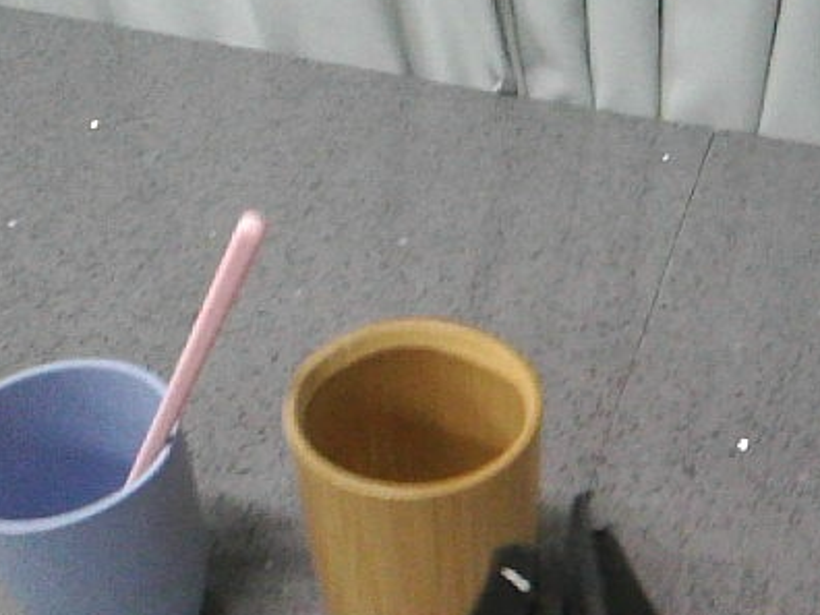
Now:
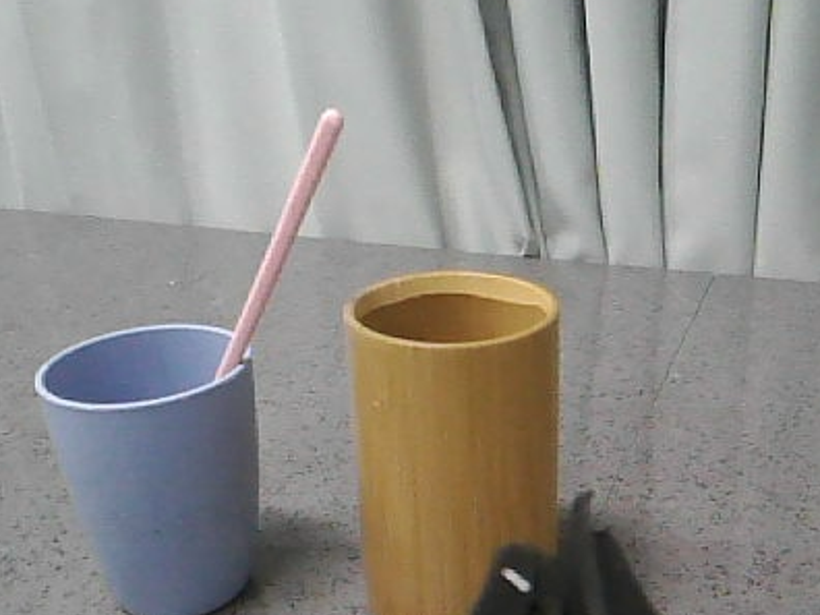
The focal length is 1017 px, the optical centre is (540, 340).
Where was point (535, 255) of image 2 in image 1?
[512, 93]
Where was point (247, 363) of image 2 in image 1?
[176, 438]
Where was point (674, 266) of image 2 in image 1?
[669, 116]
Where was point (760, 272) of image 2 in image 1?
[766, 129]
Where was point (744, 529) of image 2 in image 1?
[733, 538]
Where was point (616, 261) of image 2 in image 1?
[604, 107]
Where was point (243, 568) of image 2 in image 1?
[194, 612]
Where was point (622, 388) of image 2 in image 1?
[607, 314]
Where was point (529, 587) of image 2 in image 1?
on the gripper
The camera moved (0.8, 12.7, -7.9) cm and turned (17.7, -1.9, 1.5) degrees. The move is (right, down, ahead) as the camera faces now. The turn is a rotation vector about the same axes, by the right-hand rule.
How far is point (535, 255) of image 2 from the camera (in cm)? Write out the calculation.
In image 1: (512, 93)
Lens distortion: small
Corrected for the turn = (512, 93) rotated by (-17.7, 1.9, -1.5) degrees = (544, 412)
Disparity in y = 412 - 255 = 157 px
Pixels from centre = 412 - 340 = 72 px
Depth = (focal length * move down - pixels from centre * move ahead) / disparity = (1017 * 12.7 - 72 * (-7.9)) / 157 = (12915.9 - (-568.8)) / 157 = 13484.7 / 157 = 85.9 cm
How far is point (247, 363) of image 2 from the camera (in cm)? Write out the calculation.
In image 1: (176, 438)
Lens distortion: small
Corrected for the turn = (176, 438) rotated by (-17.7, 1.9, -1.5) degrees = (192, 783)
Disparity in y = 783 - 363 = 420 px
Pixels from centre = 783 - 340 = 443 px
Depth = (focal length * move down - pixels from centre * move ahead) / disparity = (1017 * 12.7 - 443 * (-7.9)) / 420 = (12915.9 - (-3499.7)) / 420 = 16415.6 / 420 = 39.1 cm
